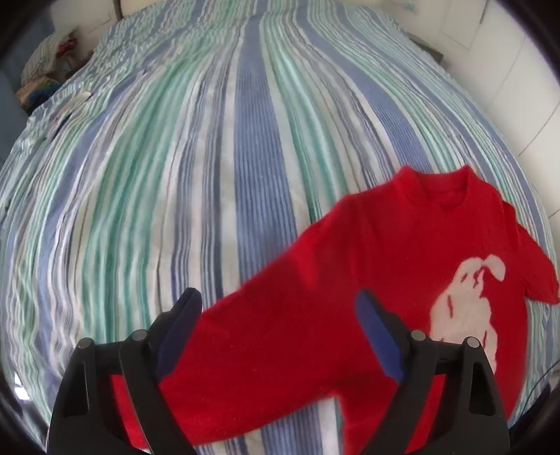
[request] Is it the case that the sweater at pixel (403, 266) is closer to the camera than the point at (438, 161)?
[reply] Yes.
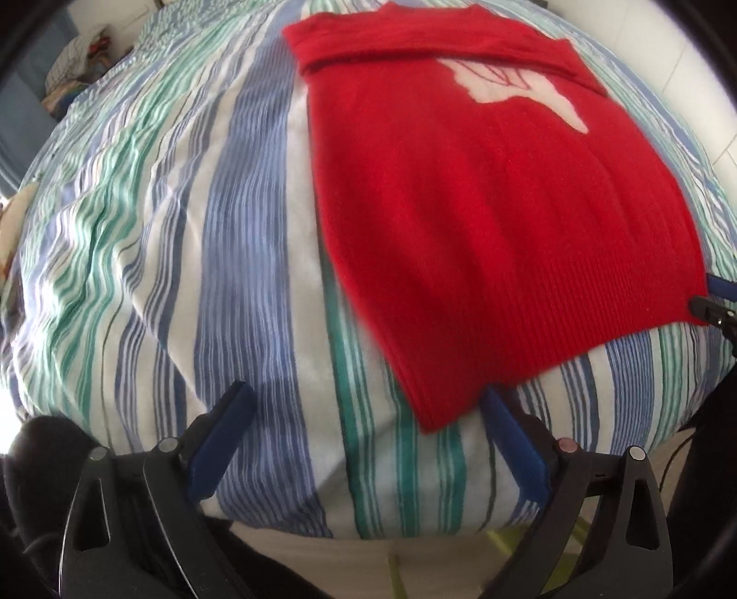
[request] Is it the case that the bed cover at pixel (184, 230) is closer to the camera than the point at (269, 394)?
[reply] No.
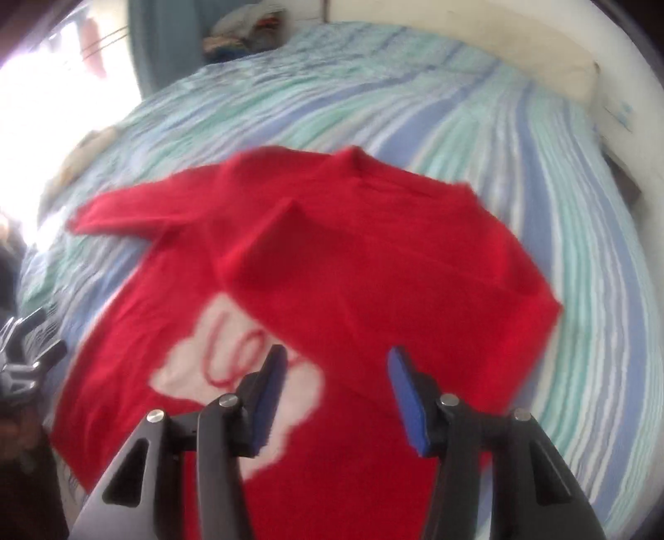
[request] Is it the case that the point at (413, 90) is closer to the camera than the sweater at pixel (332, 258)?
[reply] No.
